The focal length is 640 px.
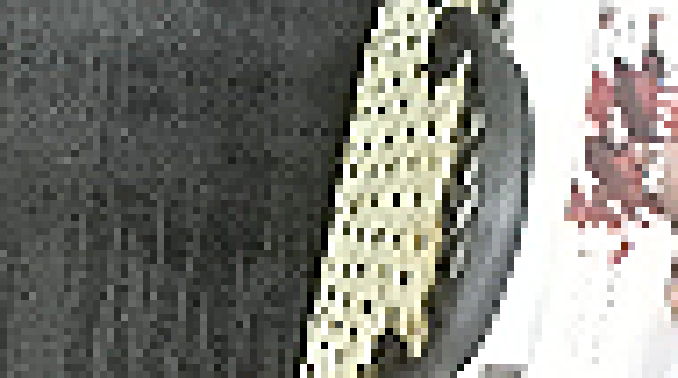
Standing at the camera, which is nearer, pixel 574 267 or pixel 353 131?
pixel 574 267

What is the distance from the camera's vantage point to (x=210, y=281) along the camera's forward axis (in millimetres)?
358

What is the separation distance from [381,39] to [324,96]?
0.164 feet

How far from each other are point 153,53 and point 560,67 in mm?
227

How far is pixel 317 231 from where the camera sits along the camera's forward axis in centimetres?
37.5

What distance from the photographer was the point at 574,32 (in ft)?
0.753

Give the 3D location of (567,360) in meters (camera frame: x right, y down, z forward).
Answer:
(0.088, 0.066, 0.238)

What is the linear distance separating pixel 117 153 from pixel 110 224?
0.125ft

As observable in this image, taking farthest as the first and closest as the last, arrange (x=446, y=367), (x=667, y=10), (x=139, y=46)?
(x=139, y=46) > (x=667, y=10) > (x=446, y=367)

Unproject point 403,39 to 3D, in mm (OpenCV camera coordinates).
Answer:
(33, -75, 319)

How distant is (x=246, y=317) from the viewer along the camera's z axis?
362mm

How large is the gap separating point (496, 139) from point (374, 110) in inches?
6.61

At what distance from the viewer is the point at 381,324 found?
0.265m

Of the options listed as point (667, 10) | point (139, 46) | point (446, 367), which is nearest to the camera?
point (446, 367)

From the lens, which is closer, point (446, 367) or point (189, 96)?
point (446, 367)

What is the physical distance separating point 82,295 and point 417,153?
195mm

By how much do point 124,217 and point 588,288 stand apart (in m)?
0.238

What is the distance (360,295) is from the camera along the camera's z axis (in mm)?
299

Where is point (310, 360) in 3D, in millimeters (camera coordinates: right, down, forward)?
(-15, 94, 353)

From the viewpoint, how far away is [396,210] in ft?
0.909

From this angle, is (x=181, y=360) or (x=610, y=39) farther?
(x=181, y=360)

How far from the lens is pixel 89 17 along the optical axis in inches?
13.95

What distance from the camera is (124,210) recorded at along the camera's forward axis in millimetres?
351
